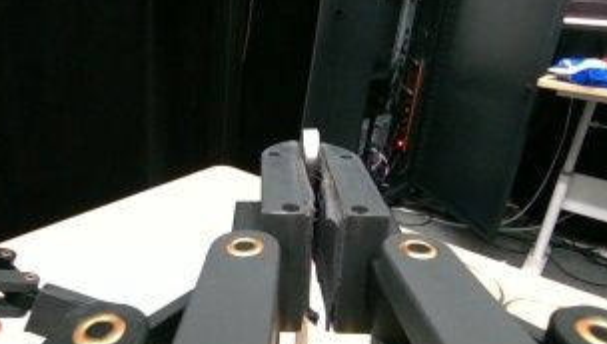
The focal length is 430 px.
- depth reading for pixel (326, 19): 148 cm
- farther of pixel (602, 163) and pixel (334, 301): pixel (602, 163)
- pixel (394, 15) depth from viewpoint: 192 cm
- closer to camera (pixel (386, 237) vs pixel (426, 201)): pixel (386, 237)
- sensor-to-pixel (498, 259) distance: 175 cm
